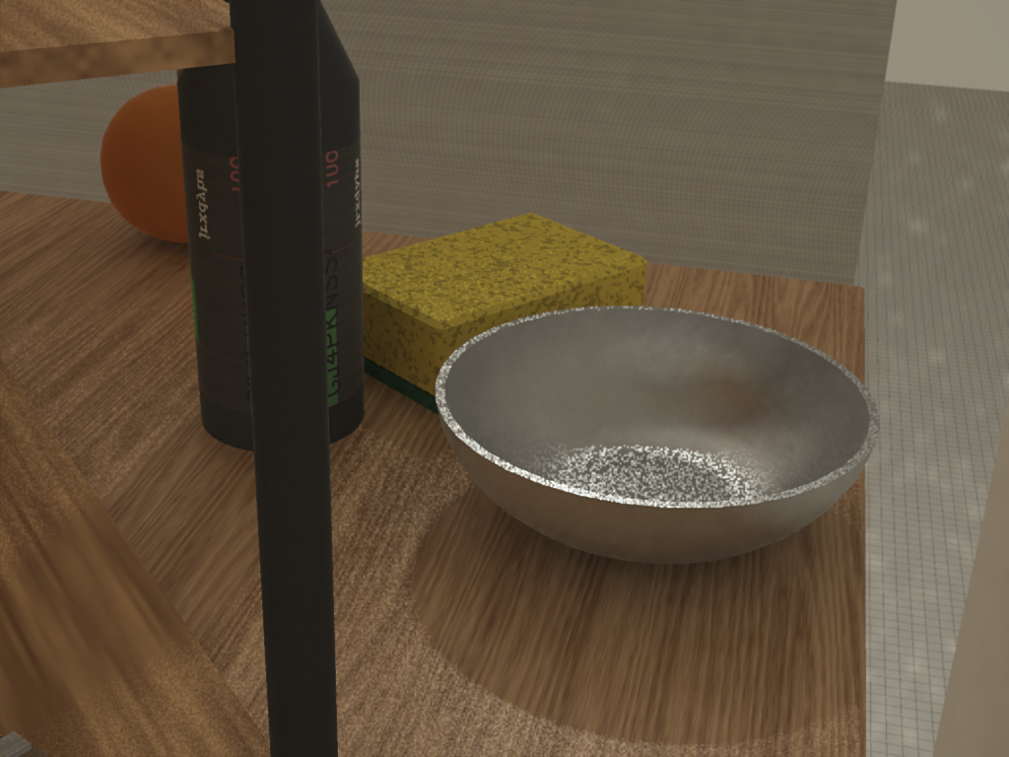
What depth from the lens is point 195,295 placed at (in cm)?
48.1

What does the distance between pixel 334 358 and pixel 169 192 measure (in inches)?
7.37

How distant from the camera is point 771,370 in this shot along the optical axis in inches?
19.42

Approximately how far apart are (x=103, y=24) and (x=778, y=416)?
0.983ft

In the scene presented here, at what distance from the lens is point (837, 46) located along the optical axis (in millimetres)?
913

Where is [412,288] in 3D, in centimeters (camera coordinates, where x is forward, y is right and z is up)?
(53.2, -3.5, 3.4)

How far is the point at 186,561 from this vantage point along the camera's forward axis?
429 mm

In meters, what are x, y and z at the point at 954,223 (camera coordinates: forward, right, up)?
(3.504, 1.124, 0.388)

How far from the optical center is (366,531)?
1.465 ft

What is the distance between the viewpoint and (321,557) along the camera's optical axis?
0.296 m

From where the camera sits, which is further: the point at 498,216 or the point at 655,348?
the point at 498,216

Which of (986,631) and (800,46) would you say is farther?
(800,46)

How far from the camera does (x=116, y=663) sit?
0.374 m

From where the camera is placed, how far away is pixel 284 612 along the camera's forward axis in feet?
0.980

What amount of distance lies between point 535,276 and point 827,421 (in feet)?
0.442

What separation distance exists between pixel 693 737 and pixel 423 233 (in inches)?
27.97
